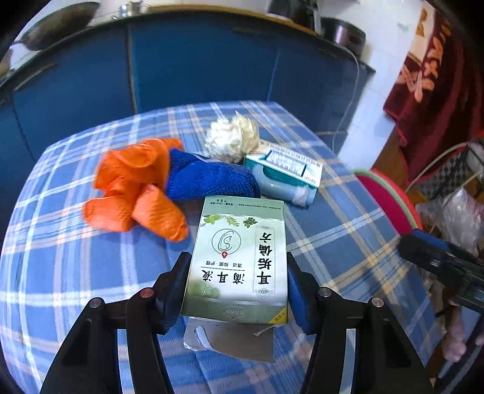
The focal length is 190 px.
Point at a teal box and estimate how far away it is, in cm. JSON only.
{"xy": [287, 166], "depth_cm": 19.9}
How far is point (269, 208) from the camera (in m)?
0.126
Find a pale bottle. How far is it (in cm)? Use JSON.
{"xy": [281, 188], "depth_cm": 18.2}
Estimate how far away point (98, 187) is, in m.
0.124
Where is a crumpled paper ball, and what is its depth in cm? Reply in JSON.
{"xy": [233, 139], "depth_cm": 18.5}
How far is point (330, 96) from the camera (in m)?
0.739
